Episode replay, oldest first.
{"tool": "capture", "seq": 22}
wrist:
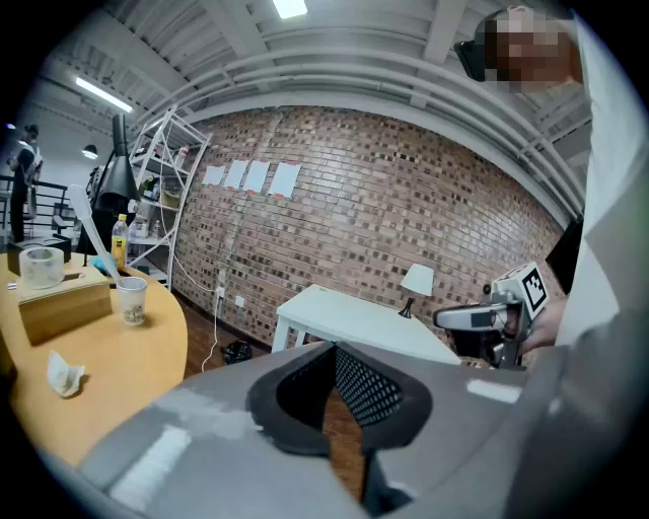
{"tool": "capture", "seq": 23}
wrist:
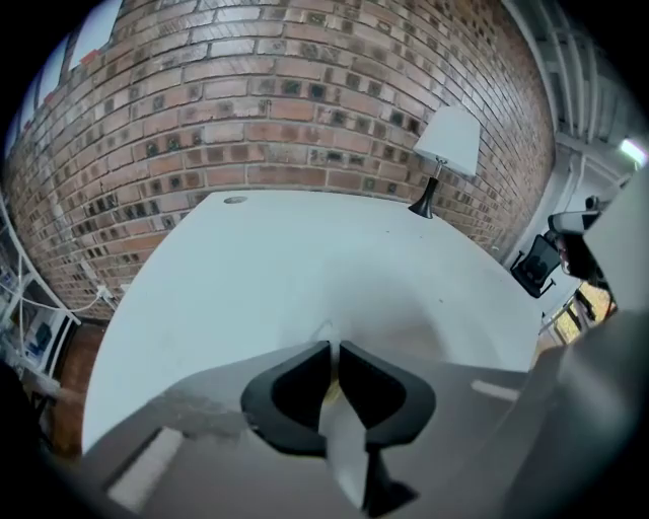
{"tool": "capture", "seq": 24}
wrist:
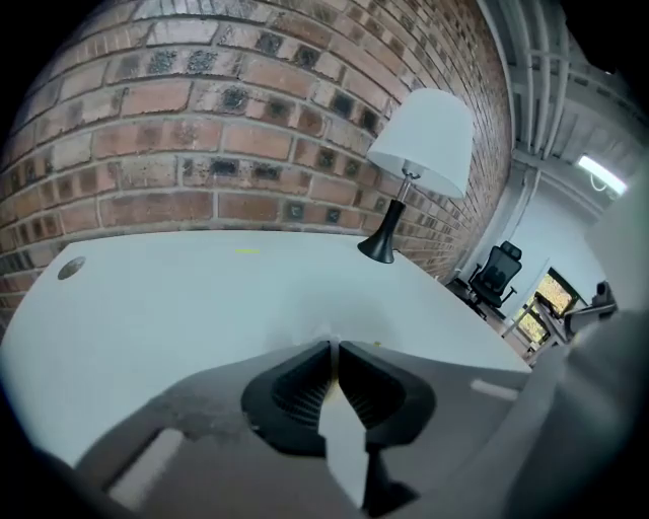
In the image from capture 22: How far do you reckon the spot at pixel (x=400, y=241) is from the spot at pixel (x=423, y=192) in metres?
0.45
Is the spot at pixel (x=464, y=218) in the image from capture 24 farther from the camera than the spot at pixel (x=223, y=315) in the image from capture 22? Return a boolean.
False
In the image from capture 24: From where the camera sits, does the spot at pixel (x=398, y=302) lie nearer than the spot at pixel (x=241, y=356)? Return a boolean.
False
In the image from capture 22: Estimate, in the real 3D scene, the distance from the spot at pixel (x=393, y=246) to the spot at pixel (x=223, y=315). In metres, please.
1.67
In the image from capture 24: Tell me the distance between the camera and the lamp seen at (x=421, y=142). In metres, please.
0.18
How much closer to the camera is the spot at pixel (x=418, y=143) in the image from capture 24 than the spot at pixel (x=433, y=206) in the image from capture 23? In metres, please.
0.46
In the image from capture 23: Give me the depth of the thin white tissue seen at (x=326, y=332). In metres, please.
0.13
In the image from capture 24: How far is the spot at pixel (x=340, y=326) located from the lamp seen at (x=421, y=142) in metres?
0.29
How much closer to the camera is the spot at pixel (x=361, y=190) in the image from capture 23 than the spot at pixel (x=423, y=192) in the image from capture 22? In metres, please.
0.53
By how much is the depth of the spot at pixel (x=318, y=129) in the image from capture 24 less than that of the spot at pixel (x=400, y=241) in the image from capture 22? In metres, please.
0.84
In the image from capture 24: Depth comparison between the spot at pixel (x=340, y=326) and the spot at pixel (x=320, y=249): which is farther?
spot at pixel (x=320, y=249)
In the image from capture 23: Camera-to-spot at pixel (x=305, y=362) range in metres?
0.07
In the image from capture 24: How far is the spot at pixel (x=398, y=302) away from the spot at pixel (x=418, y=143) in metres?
0.25
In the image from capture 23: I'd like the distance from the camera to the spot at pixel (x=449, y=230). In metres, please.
0.43
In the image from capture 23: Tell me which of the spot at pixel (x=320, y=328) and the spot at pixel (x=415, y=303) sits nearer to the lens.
spot at pixel (x=320, y=328)
